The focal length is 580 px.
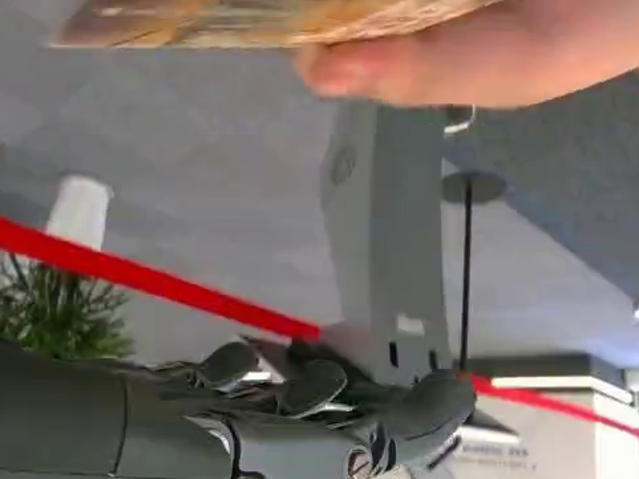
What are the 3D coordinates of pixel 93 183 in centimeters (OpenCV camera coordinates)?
(-105.7, -26.1, 264.9)

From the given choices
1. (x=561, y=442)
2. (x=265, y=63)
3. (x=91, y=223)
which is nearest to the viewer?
(x=265, y=63)

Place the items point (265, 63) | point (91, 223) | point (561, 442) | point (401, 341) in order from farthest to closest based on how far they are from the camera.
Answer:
point (561, 442) > point (91, 223) > point (265, 63) > point (401, 341)

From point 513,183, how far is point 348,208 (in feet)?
4.34

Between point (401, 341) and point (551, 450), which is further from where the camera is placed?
point (551, 450)

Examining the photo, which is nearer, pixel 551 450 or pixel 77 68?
pixel 77 68

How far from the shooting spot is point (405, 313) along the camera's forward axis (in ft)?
3.56

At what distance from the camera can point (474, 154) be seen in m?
2.14

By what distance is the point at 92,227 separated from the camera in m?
2.60

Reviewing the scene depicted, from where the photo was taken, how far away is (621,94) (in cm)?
175.2

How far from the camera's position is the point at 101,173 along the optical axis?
257.3 cm

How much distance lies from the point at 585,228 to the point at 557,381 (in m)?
2.46

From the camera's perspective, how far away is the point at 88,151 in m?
2.39

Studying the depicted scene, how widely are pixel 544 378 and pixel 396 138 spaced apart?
4.12 m

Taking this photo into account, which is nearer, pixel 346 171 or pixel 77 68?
pixel 346 171

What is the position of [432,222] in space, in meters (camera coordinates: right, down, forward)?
(0.232, -0.035, 1.202)

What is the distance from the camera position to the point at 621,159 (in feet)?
6.80

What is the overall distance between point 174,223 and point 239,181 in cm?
70.1

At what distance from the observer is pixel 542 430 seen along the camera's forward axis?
4690 millimetres

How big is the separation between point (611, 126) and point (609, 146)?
0.408 ft

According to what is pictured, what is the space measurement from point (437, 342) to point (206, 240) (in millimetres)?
2273

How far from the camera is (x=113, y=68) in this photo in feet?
6.05

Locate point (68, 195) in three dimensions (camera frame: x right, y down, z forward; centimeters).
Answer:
(-115.4, -20.2, 259.4)
